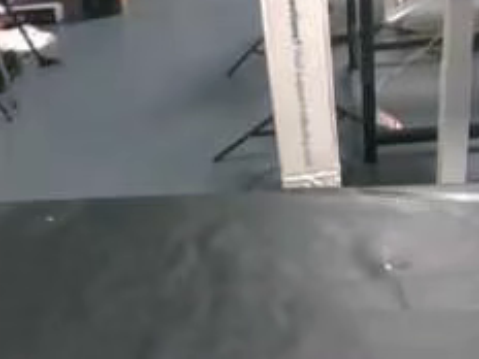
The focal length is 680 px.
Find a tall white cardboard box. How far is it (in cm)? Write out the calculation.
Pixel: (294, 42)
Edge pixels: (265, 48), (331, 43)
Size in pixels = √((331 - 265)² + (48 - 43)²) = 66 px
True size ≈ 11.5 cm
Depth = focal length · true size / size in pixels = 680 · 11.5 / 66 = 118.5 cm
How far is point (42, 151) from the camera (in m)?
2.92
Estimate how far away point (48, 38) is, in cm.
457.9
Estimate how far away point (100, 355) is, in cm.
42.5
